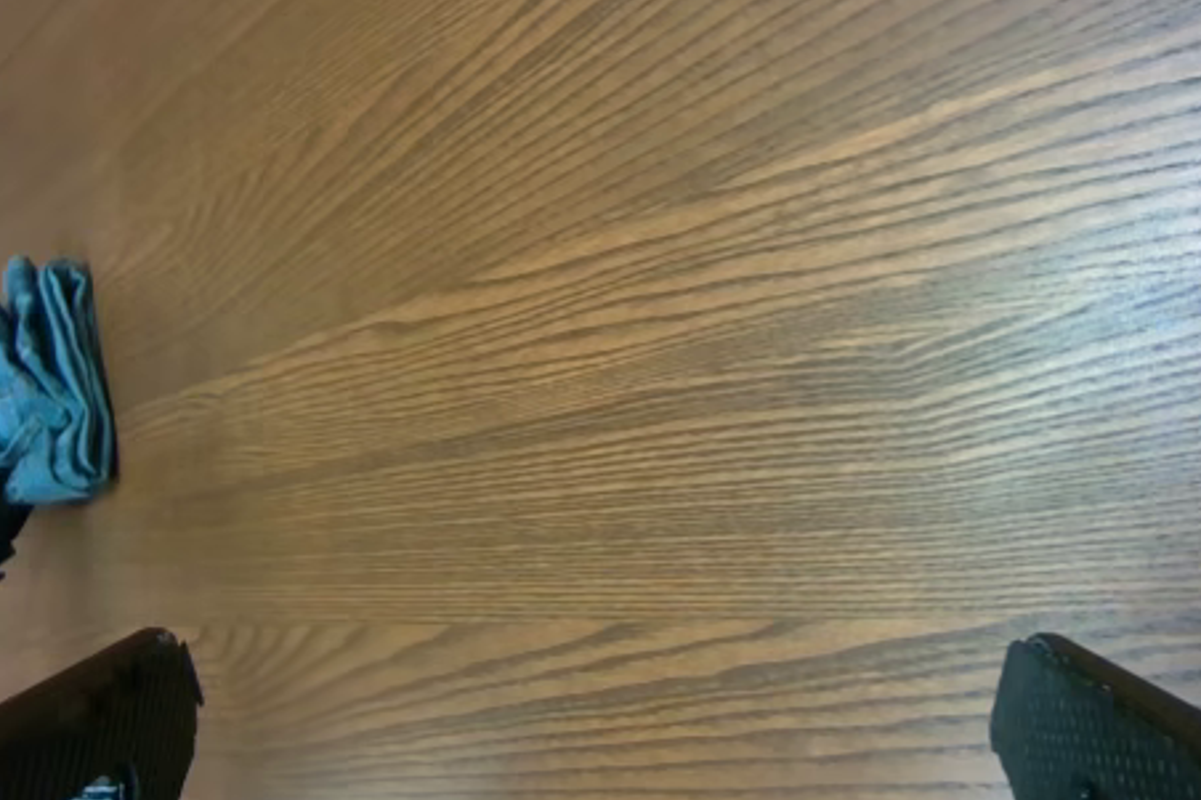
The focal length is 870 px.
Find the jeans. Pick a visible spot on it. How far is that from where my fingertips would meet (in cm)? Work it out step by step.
Where the fingertips would meet: pixel (593, 679), depth ≈ 9.5 cm
Jeans: pixel (14, 410), depth ≈ 65.5 cm
Ahead = object depth - fingertip depth = 65.5 - 9.5 = 56.0 cm
Right of the fingertips ≈ -44.5 cm
Down from the fingertips ≈ 0.2 cm
Total distance = sqrt(ahead^2 + right^2 + down^2) = sqrt(56.0^2 + (-44.5)^2 + 0.2^2) = 71.5 cm
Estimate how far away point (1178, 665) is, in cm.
23.7
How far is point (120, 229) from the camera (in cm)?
66.7
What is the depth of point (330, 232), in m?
0.490
